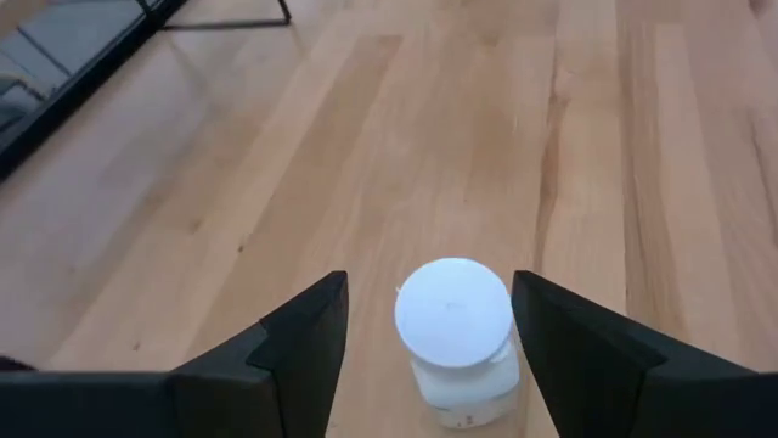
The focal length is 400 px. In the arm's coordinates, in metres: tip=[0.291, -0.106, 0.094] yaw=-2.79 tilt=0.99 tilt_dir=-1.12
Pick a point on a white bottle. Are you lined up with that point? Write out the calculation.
White bottle: at (452, 305)
Spot straight below the gripper: (433, 318)
Offset right in the picture ≈ 0.007 m
Offset up in the picture ≈ 0.005 m
Picture right, in the arm's axes = (cos(yaw), sin(yaw)) = (cos(-2.79), sin(-2.79)) = (-0.939, -0.344)
Picture up, in the arm's axes = (-sin(yaw), cos(yaw)) = (0.344, -0.939)
Move = offset right × picture right + offset up × picture up = 0.007 × (-0.939, -0.344) + 0.005 × (0.344, -0.939) = (-0.005, -0.007) m
Target = tip + move = (0.291, -0.106) + (-0.005, -0.007) = (0.286, -0.113) m
Length of the move = √((-0.005)² + (-0.007)²) = 0.009 m
Lined up (within 0.02 m)? 0.009 < 0.02, so yes
